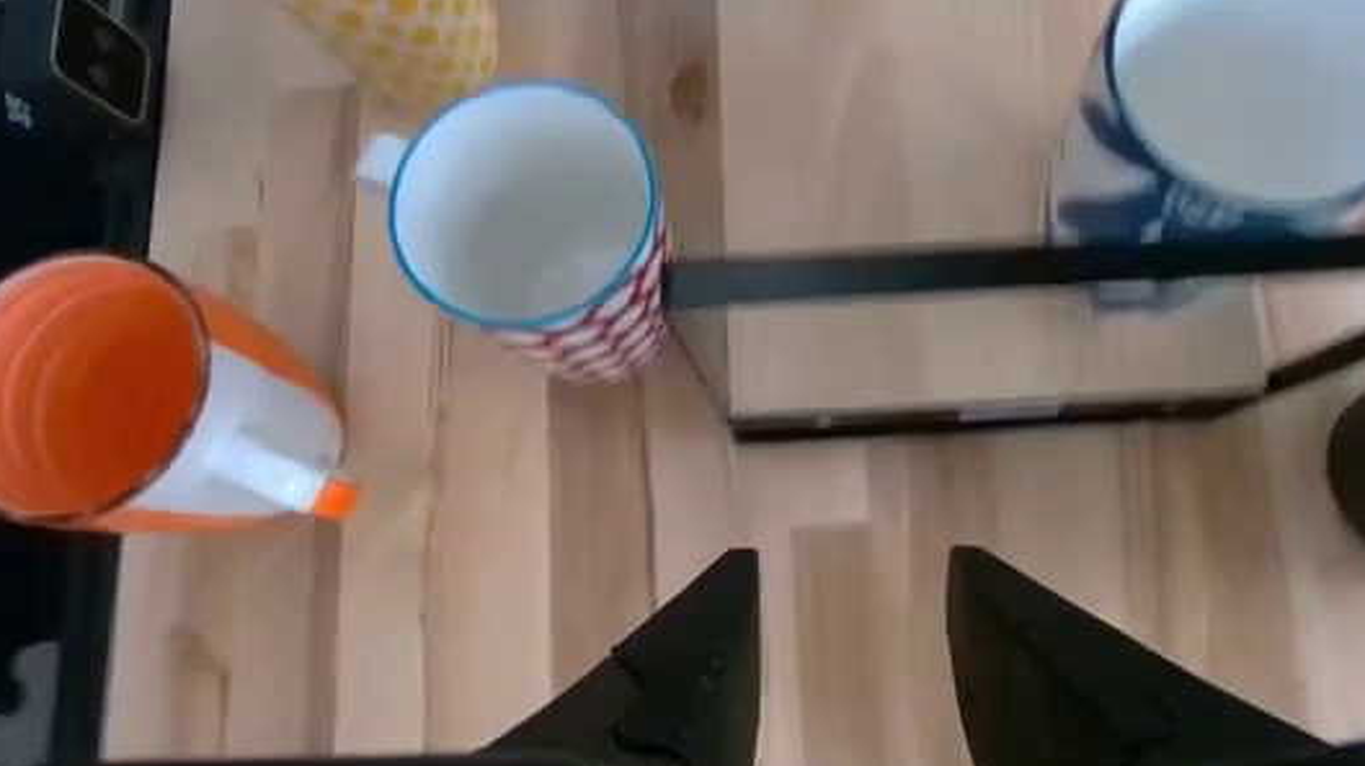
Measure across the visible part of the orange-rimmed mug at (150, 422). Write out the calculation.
True size ≈ 8.4 cm
Edges: (150, 266), (150, 530)
Apparent size = 530 − 266 = 264 px
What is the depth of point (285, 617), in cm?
34.5
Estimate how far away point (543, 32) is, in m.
0.40
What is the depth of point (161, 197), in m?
0.38
